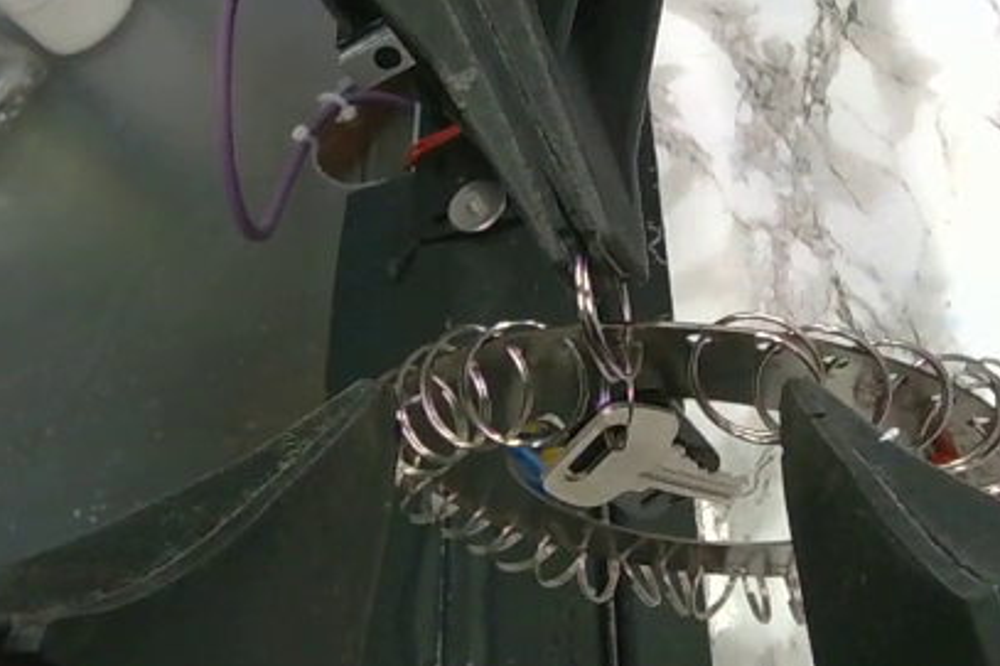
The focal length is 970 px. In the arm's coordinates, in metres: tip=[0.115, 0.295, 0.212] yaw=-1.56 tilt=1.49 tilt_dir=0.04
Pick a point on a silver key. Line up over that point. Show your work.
Silver key: at (654, 450)
Spot straight below the gripper: (624, 455)
Gap right in the image ≈ 0.004 m
Gap up in the image ≈ 0.002 m
Image right, in the arm's axes = (cos(yaw), sin(yaw)) = (cos(-1.56), sin(-1.56)) = (0.011, -1.000)
Image up, in the arm's axes = (-sin(yaw), cos(yaw)) = (1.000, 0.011)
Move = gap right × image right + gap up × image up = 0.004 × (0.011, -1.000) + 0.002 × (1.000, 0.011) = (0.002, -0.004) m
Target = tip + move = (0.115, 0.295) + (0.002, -0.004) = (0.117, 0.291) m
Distance to move = √(0.002² + (-0.004)²) = 0.004 m
Lined up already (within 0.02 m)? 0.004 < 0.02, so yes
